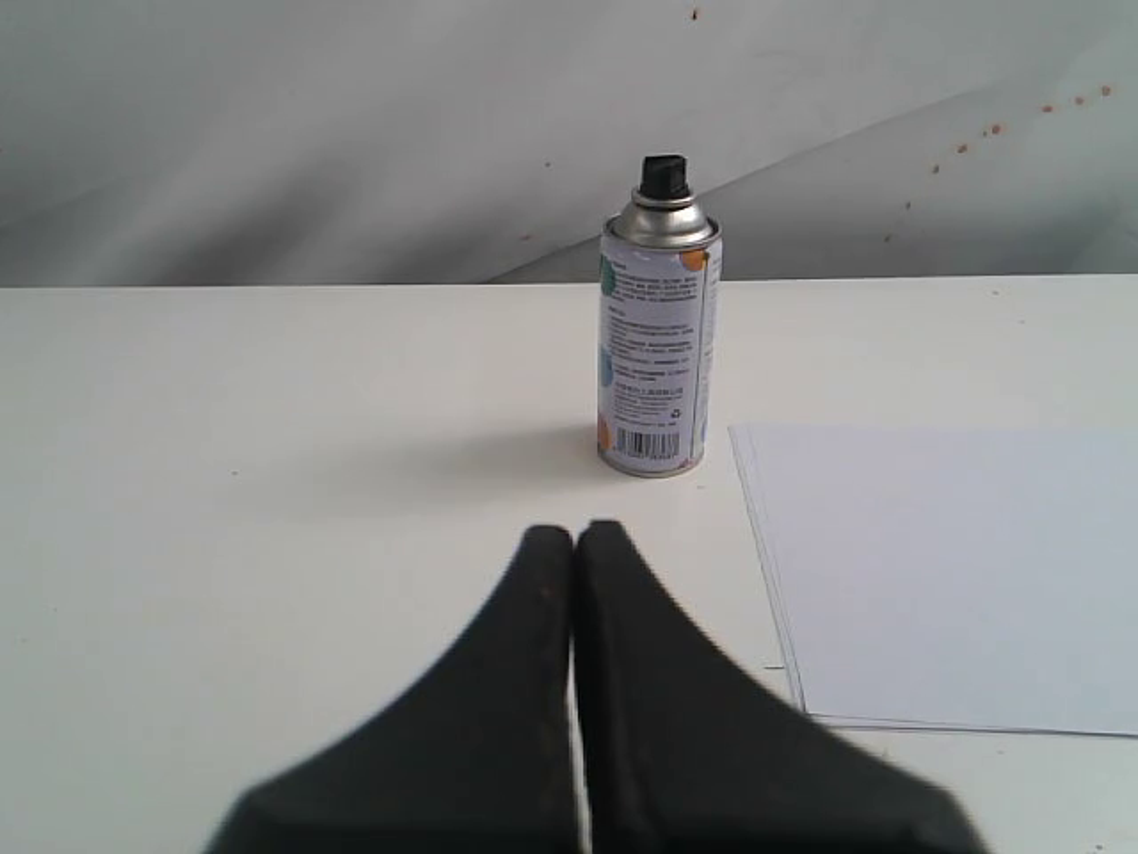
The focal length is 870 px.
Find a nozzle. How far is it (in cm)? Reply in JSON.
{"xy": [662, 175], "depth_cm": 41.7}
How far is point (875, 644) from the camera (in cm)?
36.2
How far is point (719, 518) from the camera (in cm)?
43.6
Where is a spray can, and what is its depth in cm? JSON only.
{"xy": [658, 337], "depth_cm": 43.7}
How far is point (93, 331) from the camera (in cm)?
63.5
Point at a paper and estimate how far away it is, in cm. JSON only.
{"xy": [952, 570], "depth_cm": 40.1}
